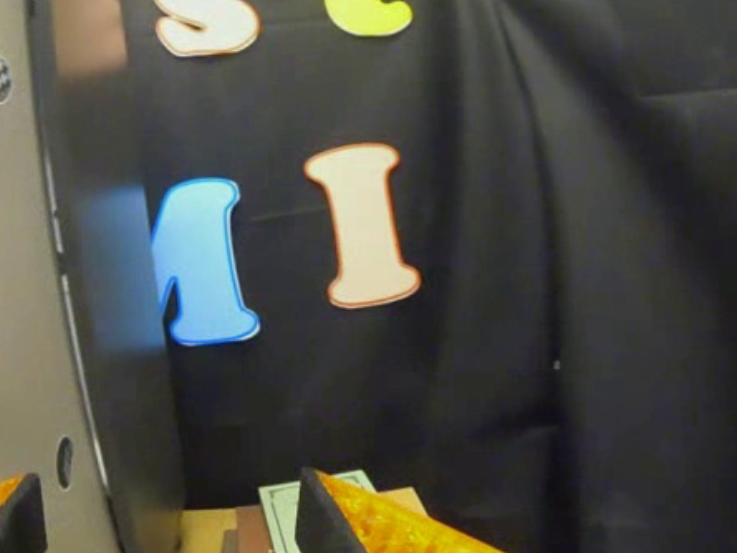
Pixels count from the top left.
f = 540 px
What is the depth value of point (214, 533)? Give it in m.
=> Depth: 0.705m.
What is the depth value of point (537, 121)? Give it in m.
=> Depth: 0.861m.
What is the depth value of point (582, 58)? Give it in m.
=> Depth: 0.771m.
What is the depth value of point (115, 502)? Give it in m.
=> Depth: 0.380m.
